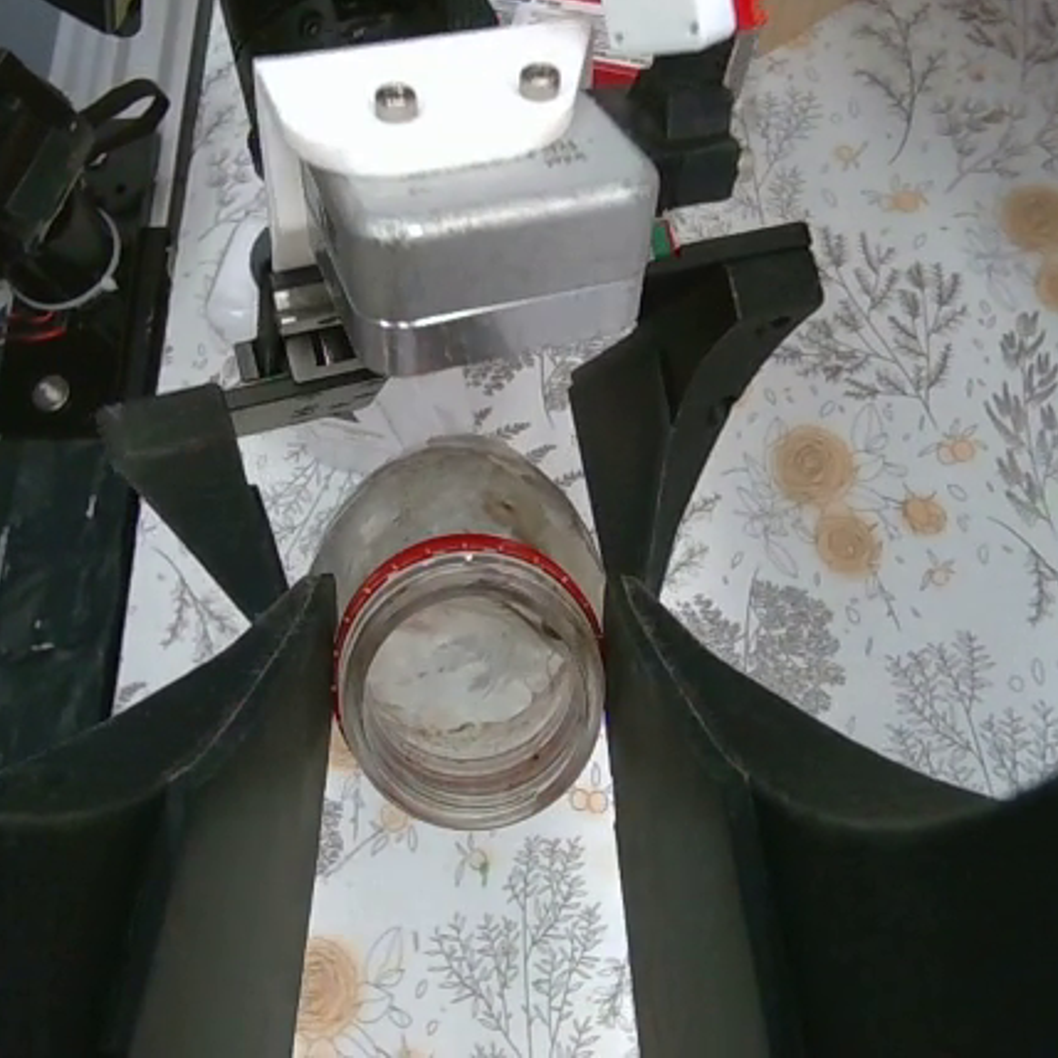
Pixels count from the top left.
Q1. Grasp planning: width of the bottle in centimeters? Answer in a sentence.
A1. Width-wise, the bottle comes in at 4 cm.

